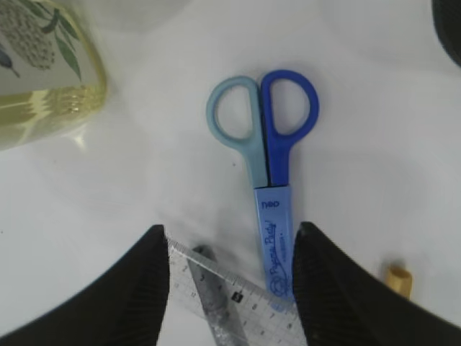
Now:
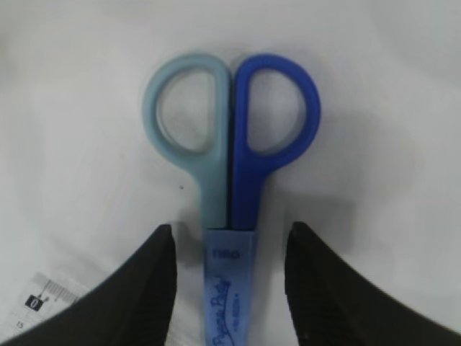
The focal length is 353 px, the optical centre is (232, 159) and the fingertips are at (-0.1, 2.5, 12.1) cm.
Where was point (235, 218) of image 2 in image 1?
[273, 178]
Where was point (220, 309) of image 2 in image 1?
[272, 246]
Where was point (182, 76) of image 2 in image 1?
[228, 91]
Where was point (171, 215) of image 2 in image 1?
[229, 184]
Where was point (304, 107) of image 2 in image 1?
[307, 100]
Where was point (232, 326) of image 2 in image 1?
[281, 258]
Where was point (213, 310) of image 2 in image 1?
[267, 247]
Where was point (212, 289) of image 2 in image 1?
[264, 231]
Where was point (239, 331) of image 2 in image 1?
[287, 261]
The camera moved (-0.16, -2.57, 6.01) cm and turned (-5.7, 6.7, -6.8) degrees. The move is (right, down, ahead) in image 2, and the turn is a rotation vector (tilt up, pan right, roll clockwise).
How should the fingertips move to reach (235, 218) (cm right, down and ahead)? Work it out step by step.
In image 1: (273, 178)
Lens distortion: small
With the camera's turn undone = (273, 178) rotated by (5.7, -6.7, 6.8) degrees = (231, 145)
Shift in y = 145 - 218 = -73 px
Pixels from centre = 145 - 159 = -14 px
Depth = (focal length * move down - pixels from centre * move ahead) / shift = (353 * (-2.57) - (-14) * 6.01) / (-73) = (-907.21 - (-84.14)) / (-73) = -823.07 / (-73) = 11.3 cm
Right of the camera = (x - centre x) * depth / focal length = (235 - 232) * 11.3 / 353 = 0.1 cm
Down from the camera = (y - centre y) * depth / focal length = (218 - 159) * 11.3 / 353 = 1.9 cm
Offset = (right, down, depth) - fingertips = (0.1, 1.9, 11.3) - (-0.1, 2.5, 12.1) = (0.2, -0.6, -0.8) cm
If I closed now, would that point be between the fingertips? yes
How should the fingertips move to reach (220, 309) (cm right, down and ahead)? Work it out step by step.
In image 1: (272, 246)
Lens distortion: small
With the camera's turn undone = (272, 246) rotated by (5.7, -6.7, 6.8) degrees = (222, 211)
Shift in y = 211 - 309 = -98 px
Pixels from centre = 211 - 159 = 52 px
Depth = (focal length * move down - pixels from centre * move ahead) / shift = (353 * (-2.57) - 52 * 6.01) / (-98) = (-907.21 - 312.52) / (-98) = -1219.73 / (-98) = 12.4 cm
Right of the camera = (x - centre x) * depth / focal length = (220 - 232) * 12.4 / 353 = -0.4 cm
Down from the camera = (y - centre y) * depth / focal length = (309 - 159) * 12.4 / 353 = 5.3 cm
Offset = (right, down, depth) - fingertips = (-0.4, 5.3, 12.4) - (-0.1, 2.5, 12.1) = (-0.3, 2.8, 0.3) cm
If I closed now, would that point be between the fingertips? no
